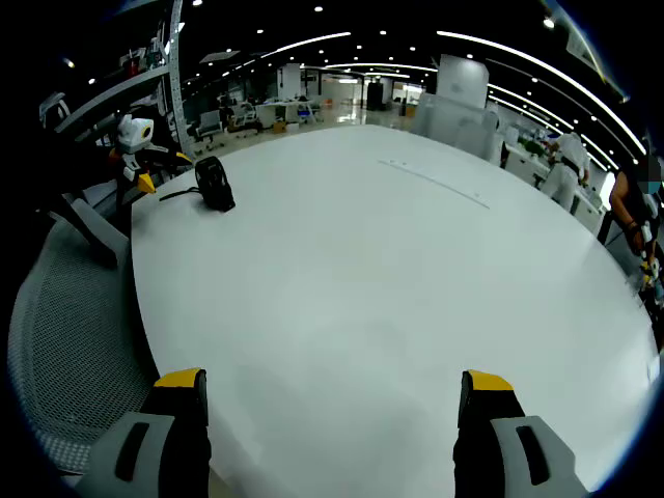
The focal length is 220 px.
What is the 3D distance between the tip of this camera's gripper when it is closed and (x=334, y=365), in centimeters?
4.9

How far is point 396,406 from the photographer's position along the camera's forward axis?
144 millimetres

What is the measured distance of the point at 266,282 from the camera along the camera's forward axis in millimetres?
227

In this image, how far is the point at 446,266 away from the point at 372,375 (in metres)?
0.169

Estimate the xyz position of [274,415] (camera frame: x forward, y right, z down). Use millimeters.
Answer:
(135, -46, 116)

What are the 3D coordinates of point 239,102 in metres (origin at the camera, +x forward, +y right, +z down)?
(3.552, -2.128, -3.606)

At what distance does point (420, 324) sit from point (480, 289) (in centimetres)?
10.6

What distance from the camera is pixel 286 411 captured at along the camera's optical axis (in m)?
0.139

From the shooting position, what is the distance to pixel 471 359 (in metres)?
0.169

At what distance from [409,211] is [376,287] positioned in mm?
177

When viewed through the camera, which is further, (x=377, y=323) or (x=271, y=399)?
(x=377, y=323)

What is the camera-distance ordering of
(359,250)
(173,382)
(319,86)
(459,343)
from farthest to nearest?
(319,86) → (359,250) → (459,343) → (173,382)

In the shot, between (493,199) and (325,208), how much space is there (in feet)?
1.381

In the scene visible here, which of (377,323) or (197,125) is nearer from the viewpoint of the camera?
(377,323)

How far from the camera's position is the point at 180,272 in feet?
0.758

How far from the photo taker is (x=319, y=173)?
0.428 meters

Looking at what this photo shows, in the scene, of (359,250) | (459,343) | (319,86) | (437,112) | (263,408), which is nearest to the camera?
(263,408)

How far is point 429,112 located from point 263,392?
132.6 cm

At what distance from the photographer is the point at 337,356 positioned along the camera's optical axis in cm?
17.5

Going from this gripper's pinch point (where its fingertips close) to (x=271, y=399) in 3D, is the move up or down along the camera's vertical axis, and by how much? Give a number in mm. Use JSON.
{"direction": "down", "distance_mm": 45}

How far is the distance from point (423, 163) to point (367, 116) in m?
4.950

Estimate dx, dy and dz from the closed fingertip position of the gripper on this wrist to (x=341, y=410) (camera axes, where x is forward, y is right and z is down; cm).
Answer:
(1.7, 0.1, 5.0)

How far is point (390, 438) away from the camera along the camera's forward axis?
0.125m

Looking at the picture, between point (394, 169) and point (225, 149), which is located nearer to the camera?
point (394, 169)

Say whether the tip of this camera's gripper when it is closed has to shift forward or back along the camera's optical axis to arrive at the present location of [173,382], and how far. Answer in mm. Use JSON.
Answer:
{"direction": "back", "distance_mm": 49}

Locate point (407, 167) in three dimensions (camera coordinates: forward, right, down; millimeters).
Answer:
(491, 181, -242)

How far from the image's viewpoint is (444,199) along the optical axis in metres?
0.384
